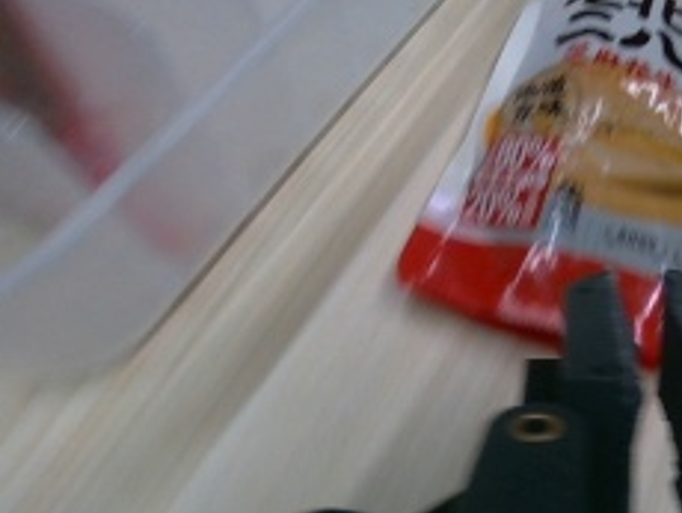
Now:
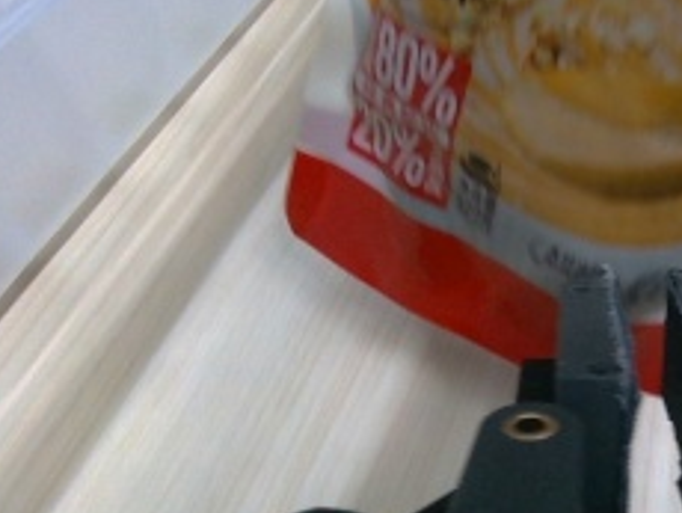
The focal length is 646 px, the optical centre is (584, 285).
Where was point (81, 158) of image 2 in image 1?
[333, 83]
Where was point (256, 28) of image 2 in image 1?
[444, 3]
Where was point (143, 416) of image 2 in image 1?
[365, 268]
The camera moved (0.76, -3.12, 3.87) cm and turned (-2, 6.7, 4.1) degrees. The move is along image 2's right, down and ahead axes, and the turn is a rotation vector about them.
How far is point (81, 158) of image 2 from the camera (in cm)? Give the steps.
Same point in image 1: (333, 83)
Lens distortion: small
Corrected for the turn = (333, 83) rotated by (2, -6.7, -4.1) degrees = (222, 68)
Disparity in x = 222 - 81 = 141 px
Pixels from centre = 222 - 584 = -362 px
Depth = (focal length × move right - pixels from centre × move ahead) / disparity = (646 × 0.76 - (-362) × 3.87) / 141 = (490.96 - (-1400.94)) / 141 = 1891.9 / 141 = 13.4 cm
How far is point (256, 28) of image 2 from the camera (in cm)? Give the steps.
Same point in image 1: (444, 3)
Lens distortion: small
Corrected for the turn = (444, 3) rotated by (2, -6.7, -4.1) degrees = (337, -21)
Disparity in x = 337 - 256 = 81 px
Pixels from centre = 337 - 584 = -247 px
Depth = (focal length × move right - pixels from centre × move ahead) / disparity = (646 × 0.76 - (-247) × 3.87) / 81 = (490.96 - (-955.89)) / 81 = 1446.85 / 81 = 17.9 cm
